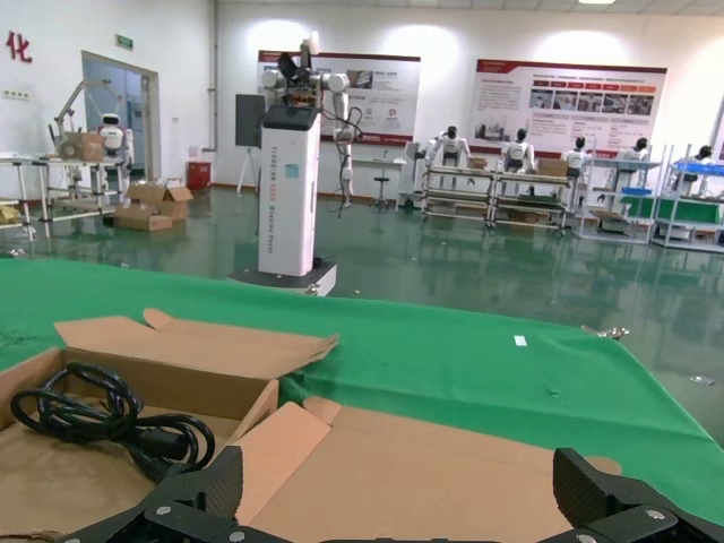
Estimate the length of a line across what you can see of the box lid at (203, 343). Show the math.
Actual size ≈ 32.7 cm
Edges: (58, 322), (315, 360)
Apparent size = √((315 − 58)² + (360 − 322)²) = 260 px
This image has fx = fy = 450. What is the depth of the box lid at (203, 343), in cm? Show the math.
Distance from the camera = focal length × actual size ÷ apparent size = 450 × 32.7 ÷ 260 = 56.6 cm
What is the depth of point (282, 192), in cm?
254.5
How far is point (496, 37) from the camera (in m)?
6.033
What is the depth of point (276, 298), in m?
0.812
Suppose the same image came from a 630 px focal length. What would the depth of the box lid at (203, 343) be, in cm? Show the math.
Distance from the camera = focal length × actual size ÷ apparent size = 630 × 32.7 ÷ 260 = 79.2 cm
